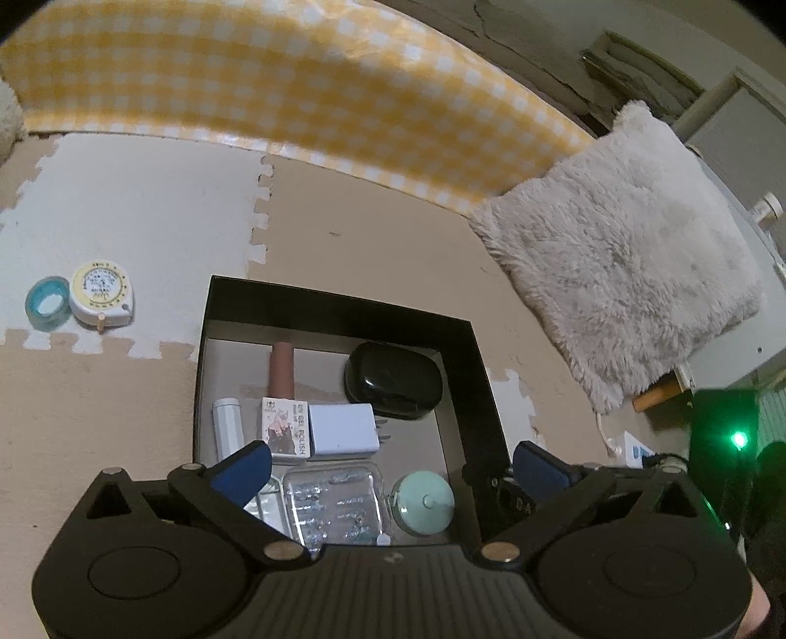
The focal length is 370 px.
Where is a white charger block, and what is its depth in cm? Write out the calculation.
Position in the image: (342, 429)
Edges: (343, 404), (345, 458)
Size in pixels = √((345 - 343)² + (458 - 404)²) = 54 px
Physical size ≈ 3.7 cm
Distance = focal length · physical size / size in pixels = 370 · 3.7 / 54 = 25.4 cm
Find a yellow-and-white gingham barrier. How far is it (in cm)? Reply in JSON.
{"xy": [350, 87], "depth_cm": 32.0}
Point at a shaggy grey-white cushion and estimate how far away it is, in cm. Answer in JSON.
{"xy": [634, 265], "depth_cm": 38.2}
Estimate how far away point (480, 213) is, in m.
0.525
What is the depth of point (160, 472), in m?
0.190
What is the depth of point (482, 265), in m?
0.491
